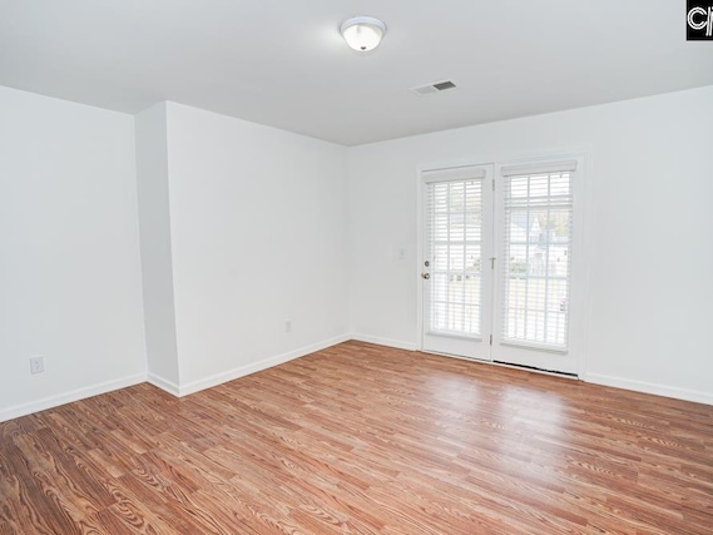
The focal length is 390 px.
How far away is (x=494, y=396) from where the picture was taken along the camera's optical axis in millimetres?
3300

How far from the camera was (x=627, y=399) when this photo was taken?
321 centimetres

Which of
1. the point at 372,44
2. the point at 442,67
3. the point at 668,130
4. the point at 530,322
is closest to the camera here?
the point at 372,44

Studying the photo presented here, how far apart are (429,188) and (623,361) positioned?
2.54m

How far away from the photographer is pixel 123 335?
3.64 meters

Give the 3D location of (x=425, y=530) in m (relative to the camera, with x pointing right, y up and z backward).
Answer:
(0.32, -1.23, -1.82)

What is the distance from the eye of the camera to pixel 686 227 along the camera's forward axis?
3.09 m

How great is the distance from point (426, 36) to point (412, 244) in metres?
2.66

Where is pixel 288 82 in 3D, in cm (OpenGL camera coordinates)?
(-50, 136, -286)

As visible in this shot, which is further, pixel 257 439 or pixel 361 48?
pixel 257 439

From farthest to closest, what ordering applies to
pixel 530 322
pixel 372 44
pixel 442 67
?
pixel 530 322 > pixel 442 67 > pixel 372 44

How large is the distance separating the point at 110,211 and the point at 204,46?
1937 mm

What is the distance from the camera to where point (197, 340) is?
11.6 feet

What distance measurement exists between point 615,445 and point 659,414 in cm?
75

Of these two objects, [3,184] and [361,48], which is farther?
[3,184]

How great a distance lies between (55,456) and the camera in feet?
8.19

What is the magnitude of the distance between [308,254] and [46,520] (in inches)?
125

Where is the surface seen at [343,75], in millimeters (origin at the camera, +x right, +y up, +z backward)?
(-88, 1353, -2749)

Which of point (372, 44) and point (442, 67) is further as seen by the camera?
point (442, 67)

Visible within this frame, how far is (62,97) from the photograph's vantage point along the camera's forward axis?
314 centimetres

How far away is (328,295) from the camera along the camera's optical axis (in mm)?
4928

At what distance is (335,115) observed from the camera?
3.70m

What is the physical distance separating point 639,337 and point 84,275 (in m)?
4.81
